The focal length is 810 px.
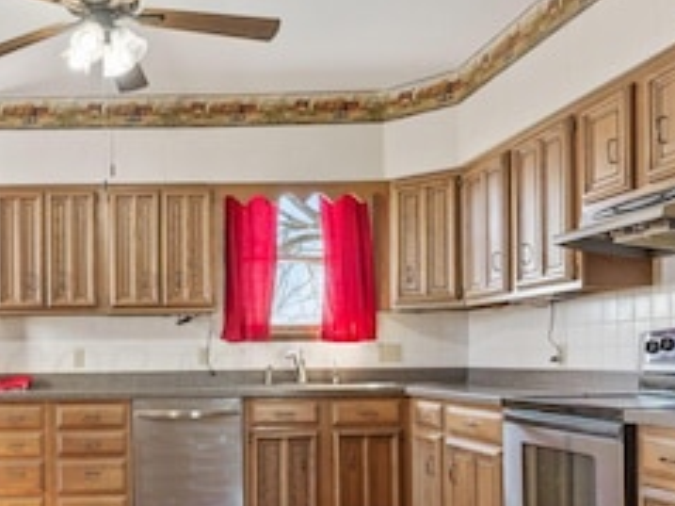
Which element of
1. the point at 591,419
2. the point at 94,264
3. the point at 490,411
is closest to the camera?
the point at 591,419

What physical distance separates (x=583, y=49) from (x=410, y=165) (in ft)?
4.80

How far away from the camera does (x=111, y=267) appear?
16.0 feet

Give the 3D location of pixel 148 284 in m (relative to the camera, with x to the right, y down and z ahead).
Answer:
(-1.17, 0.19, 4.90)

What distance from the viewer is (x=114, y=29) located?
329 centimetres

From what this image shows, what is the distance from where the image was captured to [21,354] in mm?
4856

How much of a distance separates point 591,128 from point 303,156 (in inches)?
75.8

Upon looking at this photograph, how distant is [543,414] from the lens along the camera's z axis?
11.0 feet

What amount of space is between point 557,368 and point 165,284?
2223 mm

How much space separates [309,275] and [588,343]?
1765 millimetres

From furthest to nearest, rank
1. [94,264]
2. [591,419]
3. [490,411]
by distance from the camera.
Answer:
1. [94,264]
2. [490,411]
3. [591,419]

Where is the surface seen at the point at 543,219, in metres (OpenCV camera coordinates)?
(0.90, -0.13, 4.21)

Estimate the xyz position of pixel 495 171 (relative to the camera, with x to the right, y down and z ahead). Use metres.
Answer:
(0.77, -0.40, 4.71)

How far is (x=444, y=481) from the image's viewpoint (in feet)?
14.1

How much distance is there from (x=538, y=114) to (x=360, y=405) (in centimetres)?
174

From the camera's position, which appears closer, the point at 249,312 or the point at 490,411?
the point at 490,411

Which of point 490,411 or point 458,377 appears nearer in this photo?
point 490,411

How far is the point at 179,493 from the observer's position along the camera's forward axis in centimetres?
444

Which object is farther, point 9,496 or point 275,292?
point 275,292

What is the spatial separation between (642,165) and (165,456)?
2.69m

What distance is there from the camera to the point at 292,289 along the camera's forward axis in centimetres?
532

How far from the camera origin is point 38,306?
4.70 meters

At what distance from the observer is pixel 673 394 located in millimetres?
3494
